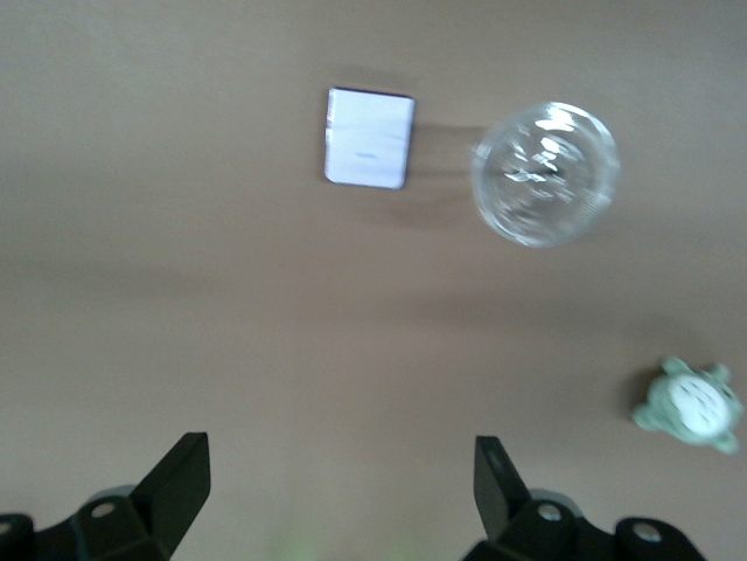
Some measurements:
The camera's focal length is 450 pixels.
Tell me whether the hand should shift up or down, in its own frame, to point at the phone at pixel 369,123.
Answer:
up
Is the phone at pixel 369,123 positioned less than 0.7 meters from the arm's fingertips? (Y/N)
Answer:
Y
